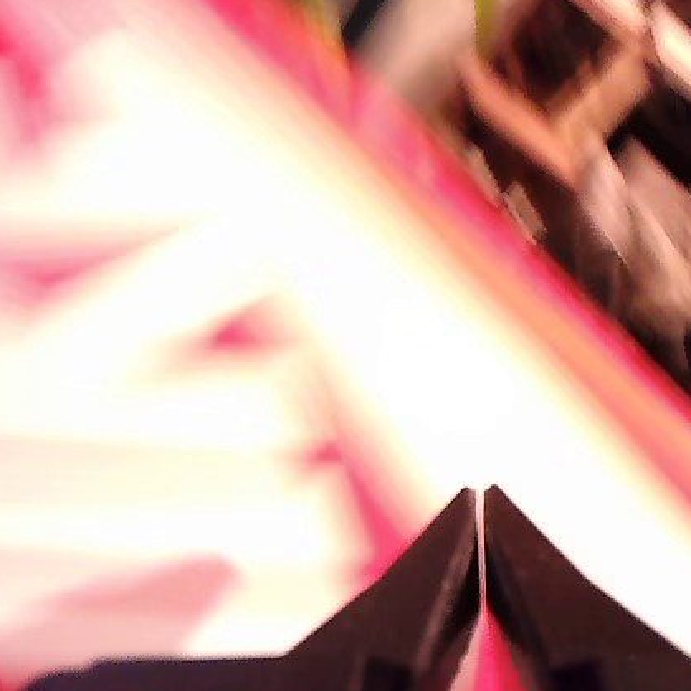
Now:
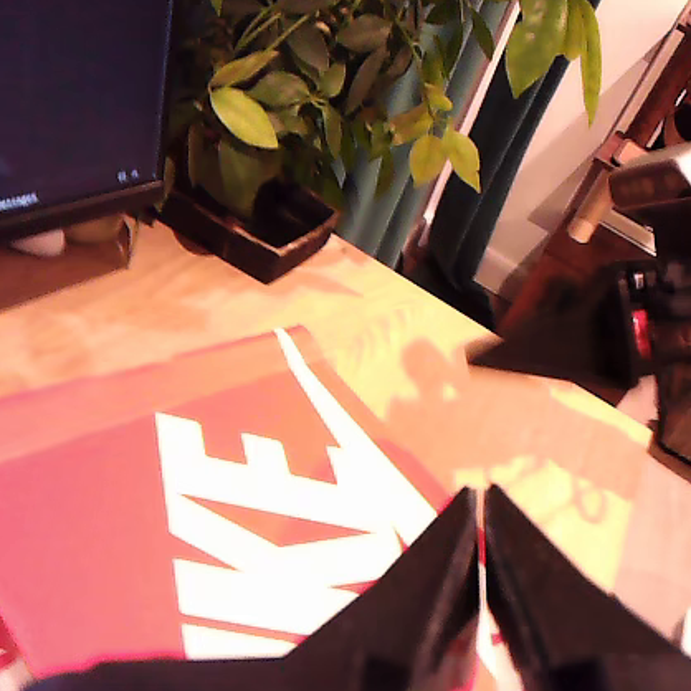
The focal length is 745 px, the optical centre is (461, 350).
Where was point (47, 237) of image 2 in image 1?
out of view
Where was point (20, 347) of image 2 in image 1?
out of view
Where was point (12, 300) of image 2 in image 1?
out of view
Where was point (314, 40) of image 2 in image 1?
out of view
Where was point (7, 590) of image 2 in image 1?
out of view
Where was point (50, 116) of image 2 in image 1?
out of view
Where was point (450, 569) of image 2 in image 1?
on the gripper
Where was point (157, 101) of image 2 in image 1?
out of view
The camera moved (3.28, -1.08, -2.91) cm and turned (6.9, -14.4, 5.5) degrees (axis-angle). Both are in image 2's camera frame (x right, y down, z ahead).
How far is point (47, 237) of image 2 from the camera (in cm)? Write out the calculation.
In image 1: out of view, so can't triangulate
Depth ≈ 59.4 cm
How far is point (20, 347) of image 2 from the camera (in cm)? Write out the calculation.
In image 1: out of view, so can't triangulate
Depth ≈ 52.6 cm
